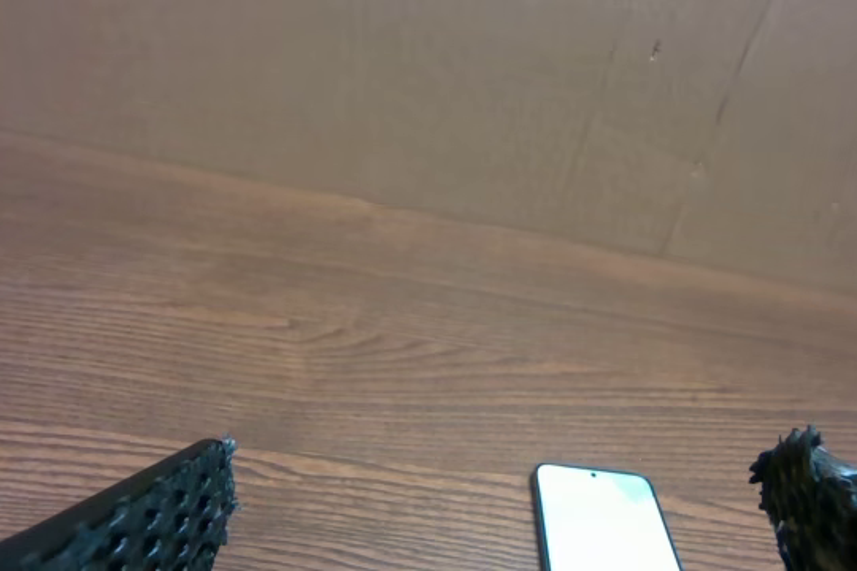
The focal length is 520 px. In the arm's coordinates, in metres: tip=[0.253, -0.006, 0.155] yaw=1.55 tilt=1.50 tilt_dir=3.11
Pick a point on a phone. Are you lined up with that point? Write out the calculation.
Phone: at (603, 532)
Where the gripper would land if it went straight down: below the image
Gap right in the image ≈ 0.110 m
Gap up in the image ≈ 0.115 m
Image right, in the arm's axes = (cos(yaw), sin(yaw)) = (cos(1.55), sin(1.55)) = (0.021, 1.000)
Image up, in the arm's axes = (-sin(yaw), cos(yaw)) = (-1.000, 0.021)
Move = gap right · image right + gap up · image up = 0.110 · (0.021, 1.000) + 0.115 · (-1.000, 0.021) = (-0.113, 0.112) m
New position = tip + move = (0.253, -0.006) + (-0.113, 0.112) = (0.140, 0.106) m
Length of the move = √((-0.113)² + 0.112²) = 0.159 m
Lined up (within 0.02 m)? 0.159 ≥ 0.02, so no
